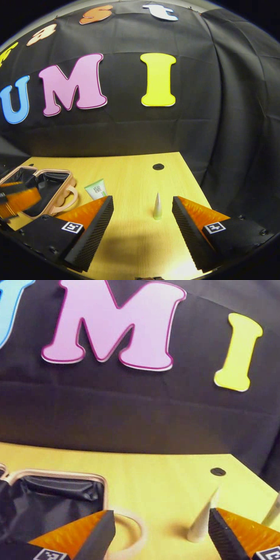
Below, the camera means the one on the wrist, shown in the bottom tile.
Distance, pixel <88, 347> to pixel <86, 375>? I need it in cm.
The distance separating pixel <88, 347> and pixel <86, 375> is roughly 8.6 cm.
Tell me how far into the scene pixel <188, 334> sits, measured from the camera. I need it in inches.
Pixel <188, 334> is at a depth of 19.9 in.
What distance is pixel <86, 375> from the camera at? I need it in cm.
Relative to the camera, pixel <86, 375> sits at a depth of 50.7 cm.
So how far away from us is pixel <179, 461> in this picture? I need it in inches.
Relative to the camera, pixel <179, 461> sits at a depth of 25.9 in.
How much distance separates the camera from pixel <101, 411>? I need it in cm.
The range from the camera to pixel <101, 411> is 57.3 cm.
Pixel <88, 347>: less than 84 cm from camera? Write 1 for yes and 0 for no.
1
